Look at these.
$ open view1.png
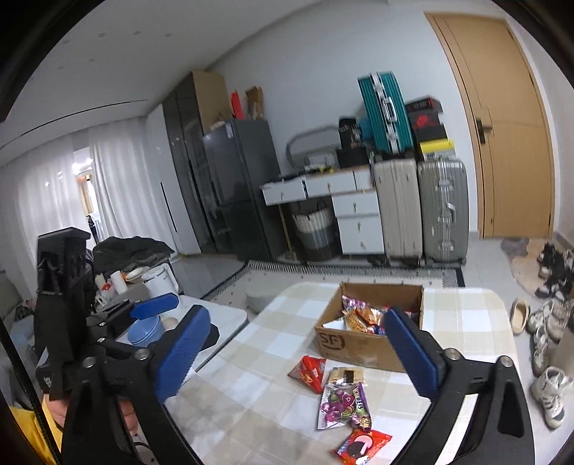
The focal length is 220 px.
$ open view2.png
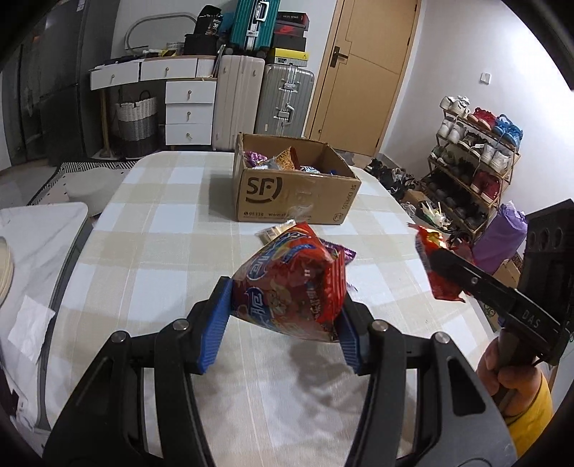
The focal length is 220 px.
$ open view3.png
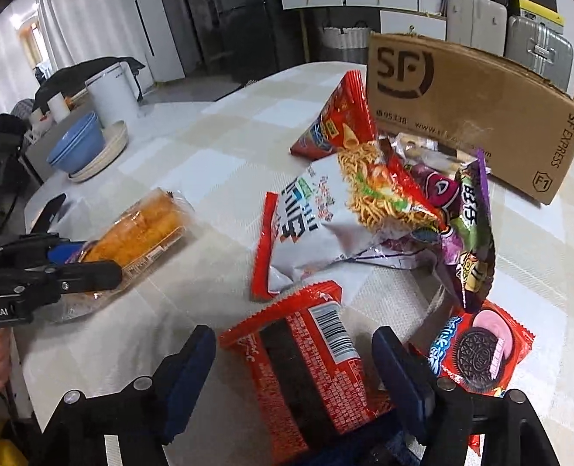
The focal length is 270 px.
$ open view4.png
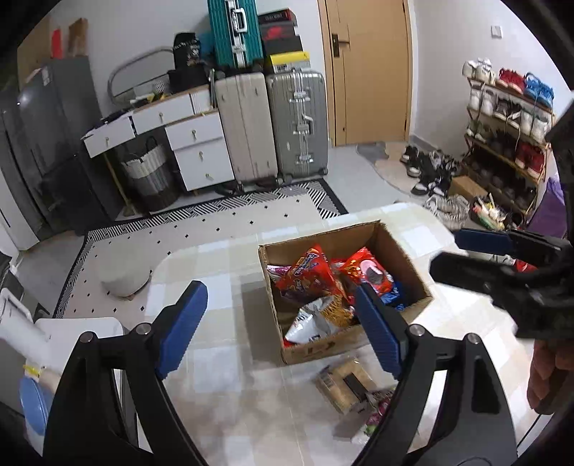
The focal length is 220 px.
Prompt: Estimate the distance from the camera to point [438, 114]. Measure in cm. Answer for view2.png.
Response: 186.1cm

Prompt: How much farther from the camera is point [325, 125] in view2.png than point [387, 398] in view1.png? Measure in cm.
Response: 219.2cm

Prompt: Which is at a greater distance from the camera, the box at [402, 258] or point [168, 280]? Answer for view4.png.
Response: point [168, 280]

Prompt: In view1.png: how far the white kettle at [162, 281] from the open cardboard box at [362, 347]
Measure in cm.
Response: 104.1cm

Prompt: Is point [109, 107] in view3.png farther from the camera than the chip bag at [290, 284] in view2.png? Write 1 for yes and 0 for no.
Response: 1

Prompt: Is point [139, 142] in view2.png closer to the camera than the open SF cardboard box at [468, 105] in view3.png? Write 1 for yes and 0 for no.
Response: 0

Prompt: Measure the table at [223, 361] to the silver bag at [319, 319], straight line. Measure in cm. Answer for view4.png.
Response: 19.2cm

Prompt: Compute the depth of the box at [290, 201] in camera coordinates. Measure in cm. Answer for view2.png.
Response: 41.3cm

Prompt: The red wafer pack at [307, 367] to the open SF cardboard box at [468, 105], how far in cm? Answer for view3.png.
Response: 22.5cm

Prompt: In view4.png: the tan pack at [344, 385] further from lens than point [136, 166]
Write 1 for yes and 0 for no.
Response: 0

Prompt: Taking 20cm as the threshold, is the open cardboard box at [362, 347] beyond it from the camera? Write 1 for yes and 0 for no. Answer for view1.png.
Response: 1

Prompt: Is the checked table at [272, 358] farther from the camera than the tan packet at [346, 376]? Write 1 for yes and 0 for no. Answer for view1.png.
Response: 1

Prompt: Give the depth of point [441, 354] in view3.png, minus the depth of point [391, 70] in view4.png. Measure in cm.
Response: -181.1cm

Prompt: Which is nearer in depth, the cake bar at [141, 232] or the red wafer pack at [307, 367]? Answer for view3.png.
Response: the red wafer pack

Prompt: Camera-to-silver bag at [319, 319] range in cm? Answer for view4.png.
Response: 29.8cm

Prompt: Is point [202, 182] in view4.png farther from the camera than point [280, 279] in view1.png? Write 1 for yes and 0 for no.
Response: 0

